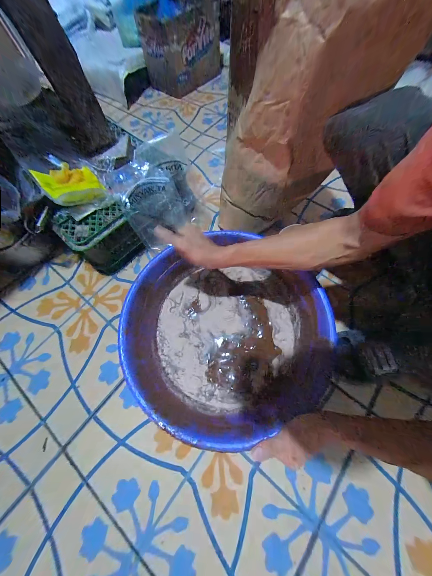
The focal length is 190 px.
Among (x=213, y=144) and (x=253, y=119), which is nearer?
(x=253, y=119)

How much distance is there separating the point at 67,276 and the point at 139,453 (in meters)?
0.540

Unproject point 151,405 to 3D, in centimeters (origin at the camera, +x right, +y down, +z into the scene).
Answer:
(-11.3, 20.7, 33.5)

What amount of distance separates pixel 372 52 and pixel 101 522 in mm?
975

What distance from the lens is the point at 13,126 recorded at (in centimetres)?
43.7

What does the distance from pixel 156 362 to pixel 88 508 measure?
31.3cm

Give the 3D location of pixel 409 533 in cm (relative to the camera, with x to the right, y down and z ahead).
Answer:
(37.0, 46.8, 36.3)

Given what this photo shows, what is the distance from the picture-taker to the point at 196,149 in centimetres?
82.9

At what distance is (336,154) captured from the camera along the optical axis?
0.387 meters

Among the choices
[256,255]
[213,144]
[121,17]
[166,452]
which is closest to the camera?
[256,255]

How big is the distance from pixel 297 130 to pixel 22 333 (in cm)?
84.3

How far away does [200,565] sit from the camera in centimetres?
36.5

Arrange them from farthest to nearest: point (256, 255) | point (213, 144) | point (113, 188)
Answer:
point (213, 144)
point (113, 188)
point (256, 255)

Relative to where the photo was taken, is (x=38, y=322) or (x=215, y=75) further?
(x=215, y=75)

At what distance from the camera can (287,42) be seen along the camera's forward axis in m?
0.253

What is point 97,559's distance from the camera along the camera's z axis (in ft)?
1.215

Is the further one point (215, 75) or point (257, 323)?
point (215, 75)

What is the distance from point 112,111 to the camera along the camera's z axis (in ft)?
3.391

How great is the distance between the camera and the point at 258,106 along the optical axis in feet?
1.128

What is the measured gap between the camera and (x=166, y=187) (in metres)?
0.499

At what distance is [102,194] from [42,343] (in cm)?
44.4

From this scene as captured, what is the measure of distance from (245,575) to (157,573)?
0.165 metres

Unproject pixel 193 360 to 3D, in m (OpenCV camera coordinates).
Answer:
(-0.053, 0.173, 0.453)
